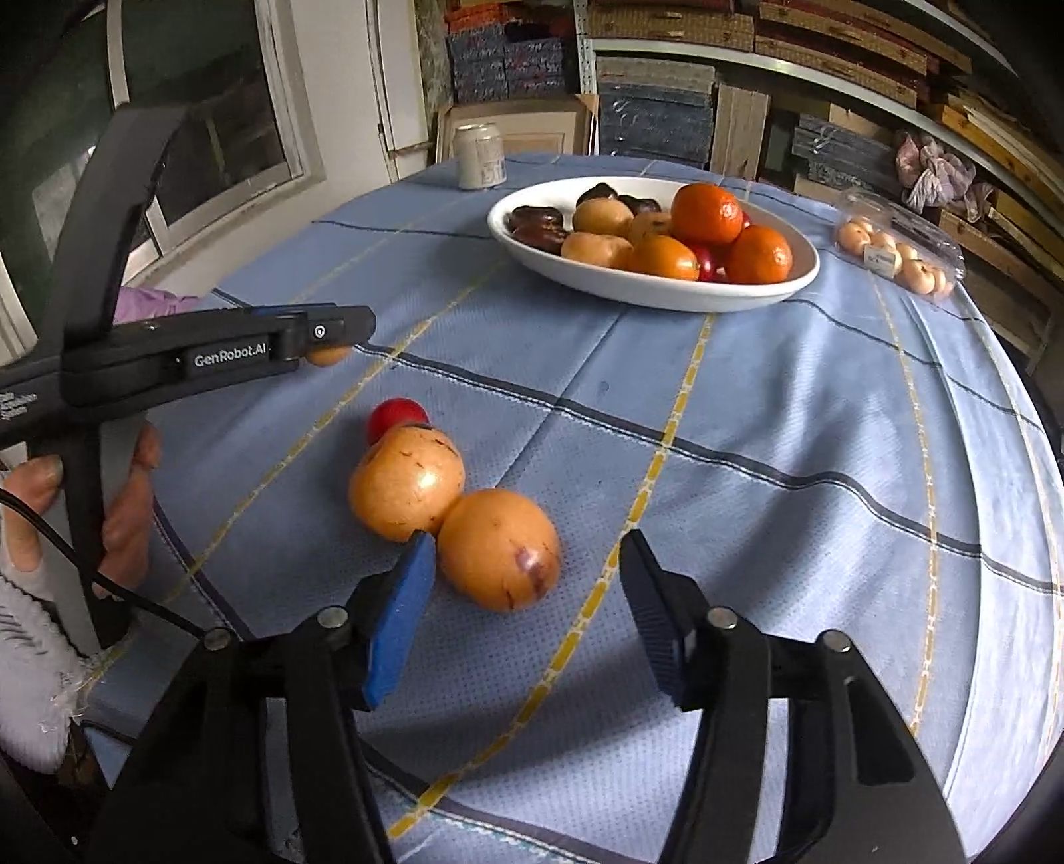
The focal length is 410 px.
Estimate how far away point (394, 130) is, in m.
1.168
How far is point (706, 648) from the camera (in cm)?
6.3
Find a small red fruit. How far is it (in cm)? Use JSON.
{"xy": [393, 412], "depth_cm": 16.1}
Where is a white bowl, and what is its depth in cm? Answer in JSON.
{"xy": [659, 292], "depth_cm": 19.5}
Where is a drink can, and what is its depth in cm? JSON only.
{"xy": [478, 142], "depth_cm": 40.2}
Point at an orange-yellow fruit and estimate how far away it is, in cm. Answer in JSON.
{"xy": [497, 544], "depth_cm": 11.5}
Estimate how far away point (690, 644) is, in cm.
6.3
